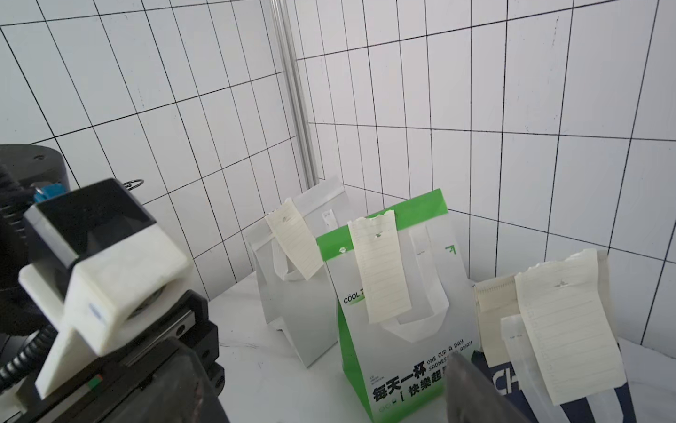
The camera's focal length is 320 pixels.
what depth is the receipt at (381, 272) at
=> The receipt at (381, 272) is at a depth of 17.5 inches.
Report the depth value at pixel (309, 246).
=> Looking through the camera, pixel (309, 246) is about 23.1 inches away.
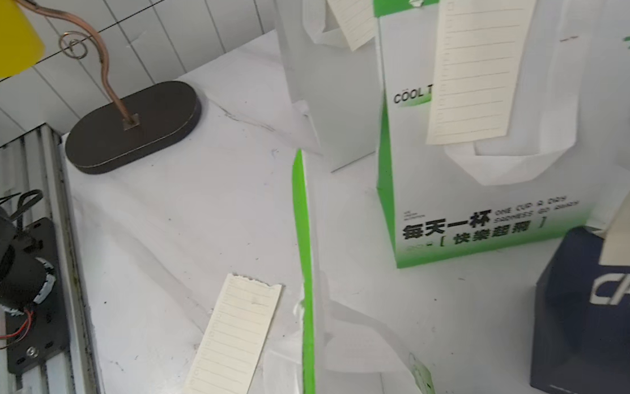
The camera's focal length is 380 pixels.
what depth is the navy bag at (609, 334) at
=> The navy bag at (609, 334) is at a depth of 9.4 inches.
Report the depth value at pixel (55, 265).
=> Looking through the camera, pixel (55, 265) is about 19.2 inches away.
